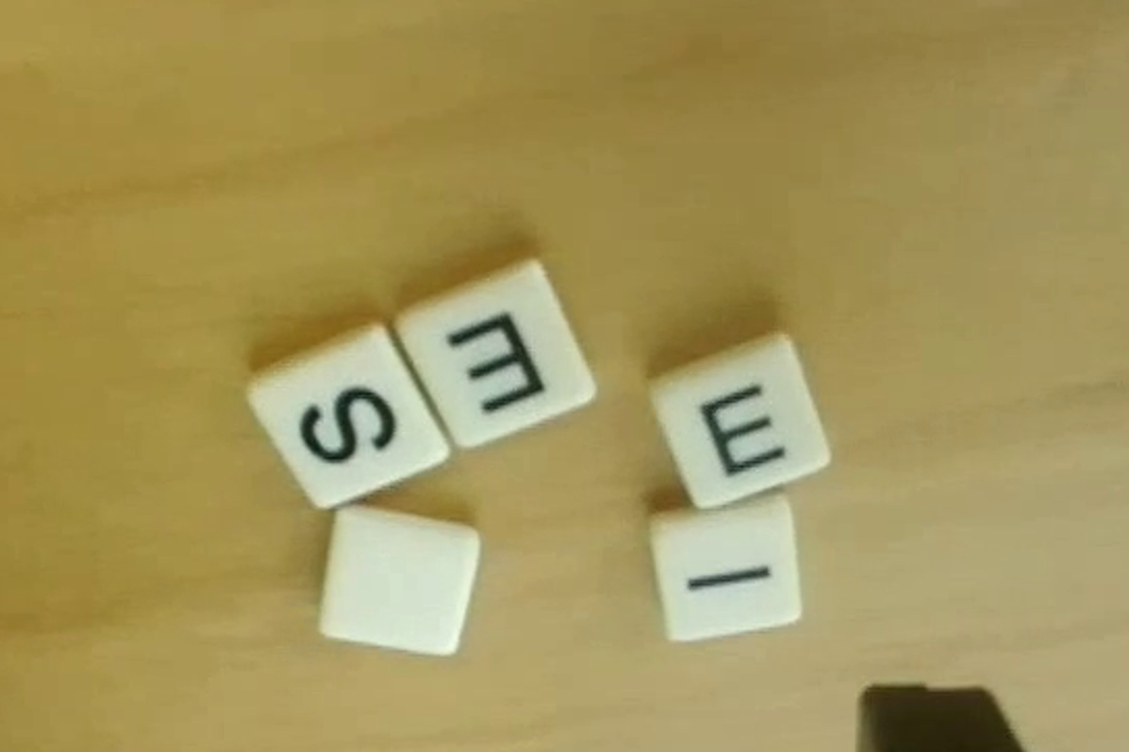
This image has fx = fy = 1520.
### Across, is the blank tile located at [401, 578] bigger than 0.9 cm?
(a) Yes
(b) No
(a) Yes

